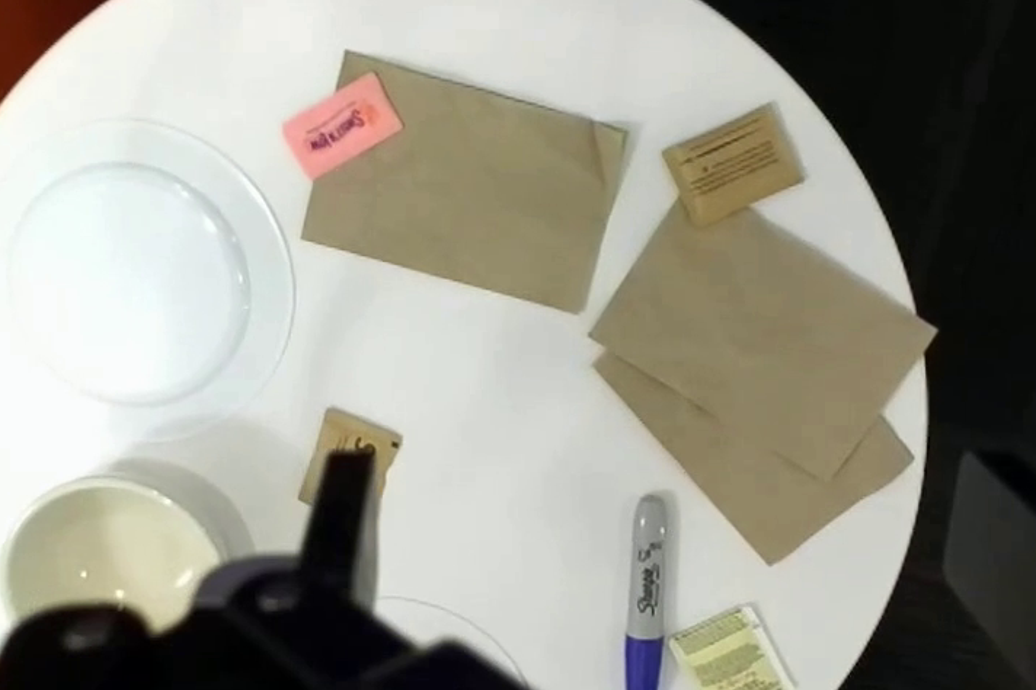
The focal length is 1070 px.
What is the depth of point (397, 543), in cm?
65.0
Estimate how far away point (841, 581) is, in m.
0.646
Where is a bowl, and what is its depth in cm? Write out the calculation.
Location: (112, 549)
Opposite edges: (7, 547), (221, 558)
Size in the image = √((221 − 7)² + (558 − 547)²) = 214 px
Actual size ≈ 11.9 cm
Distance from the camera = focal length × actual size ÷ size in the image = 1070 × 11.9 ÷ 214 = 59.5 cm
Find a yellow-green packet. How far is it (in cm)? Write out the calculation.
Location: (731, 660)
Opposite edges: (692, 682), (772, 643)
Size in the image = √((772 − 692)² + (682 − 643)²) = 89 px
Actual size ≈ 5.4 cm
Distance from the camera = focal length × actual size ÷ size in the image = 1070 × 5.4 ÷ 89 = 64.9 cm
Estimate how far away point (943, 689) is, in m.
1.515
